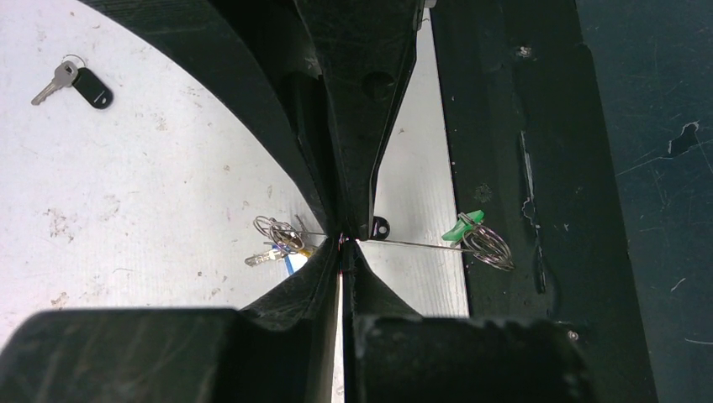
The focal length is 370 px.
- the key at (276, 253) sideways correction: Left 6.2cm
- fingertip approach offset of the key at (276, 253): 8.2cm
